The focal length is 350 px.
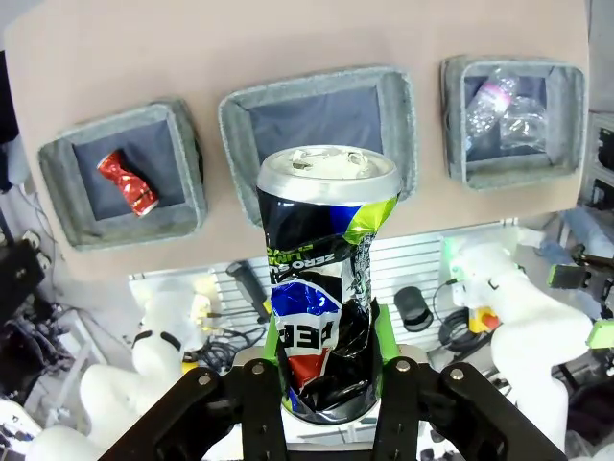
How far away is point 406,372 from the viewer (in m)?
0.10

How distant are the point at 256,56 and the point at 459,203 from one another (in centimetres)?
46.2

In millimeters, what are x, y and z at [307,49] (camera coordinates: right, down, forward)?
(-5, -298, 502)

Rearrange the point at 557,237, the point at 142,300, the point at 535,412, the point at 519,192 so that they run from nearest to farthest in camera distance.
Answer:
1. the point at 535,412
2. the point at 519,192
3. the point at 142,300
4. the point at 557,237

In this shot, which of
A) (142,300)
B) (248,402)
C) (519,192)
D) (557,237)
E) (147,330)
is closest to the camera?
(248,402)

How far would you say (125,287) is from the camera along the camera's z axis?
1744 mm

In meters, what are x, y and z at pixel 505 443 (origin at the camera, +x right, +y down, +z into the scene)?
(0.052, 0.055, 0.070)

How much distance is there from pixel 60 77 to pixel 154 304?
1.866 feet

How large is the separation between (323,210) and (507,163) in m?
0.64

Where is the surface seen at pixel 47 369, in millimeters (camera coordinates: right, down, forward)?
(-2077, 1052, 2037)

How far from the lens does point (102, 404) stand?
19.51 inches

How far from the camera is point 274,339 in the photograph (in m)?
0.12

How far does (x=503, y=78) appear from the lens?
1.703 ft

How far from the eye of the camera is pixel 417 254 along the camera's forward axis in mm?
865

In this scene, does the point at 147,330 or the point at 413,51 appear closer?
the point at 413,51

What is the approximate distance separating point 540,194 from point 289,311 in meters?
0.74

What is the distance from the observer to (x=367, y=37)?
1.630 feet

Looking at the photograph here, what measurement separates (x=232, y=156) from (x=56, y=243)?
1729mm

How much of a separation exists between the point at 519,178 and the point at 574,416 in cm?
246.2

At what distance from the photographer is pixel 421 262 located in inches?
34.61

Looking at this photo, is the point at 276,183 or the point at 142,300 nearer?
the point at 276,183

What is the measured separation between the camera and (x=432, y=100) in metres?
0.55
